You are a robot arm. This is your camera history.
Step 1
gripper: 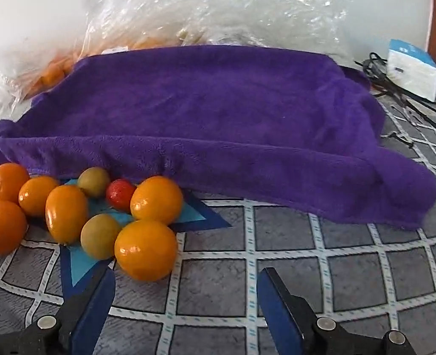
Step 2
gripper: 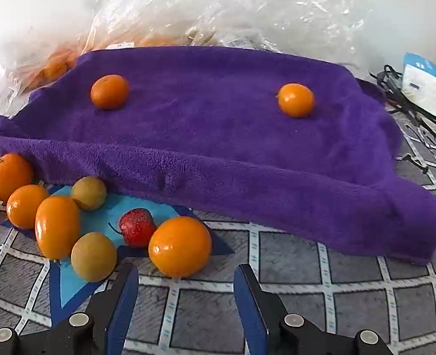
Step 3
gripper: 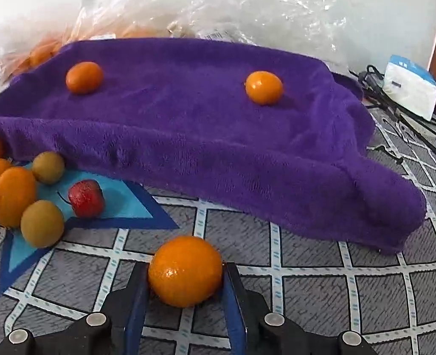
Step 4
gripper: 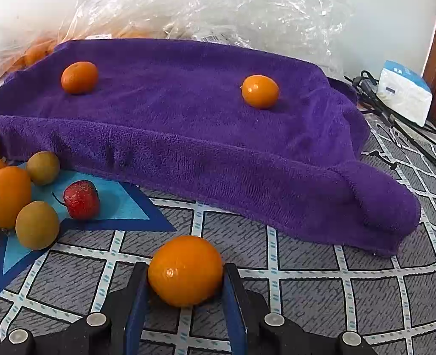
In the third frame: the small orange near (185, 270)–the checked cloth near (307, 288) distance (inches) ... 2.5
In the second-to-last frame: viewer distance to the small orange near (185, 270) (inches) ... 3.9
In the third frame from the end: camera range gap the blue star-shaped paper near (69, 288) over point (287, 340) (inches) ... 2.3
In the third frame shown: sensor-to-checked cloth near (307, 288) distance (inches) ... 4.6
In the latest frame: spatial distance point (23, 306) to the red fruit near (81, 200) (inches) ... 2.6
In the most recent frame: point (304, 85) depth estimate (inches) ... 10.3
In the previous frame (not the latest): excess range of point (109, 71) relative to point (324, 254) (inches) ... 6.0
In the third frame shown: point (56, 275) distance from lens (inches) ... 4.4
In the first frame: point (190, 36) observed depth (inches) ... 13.2
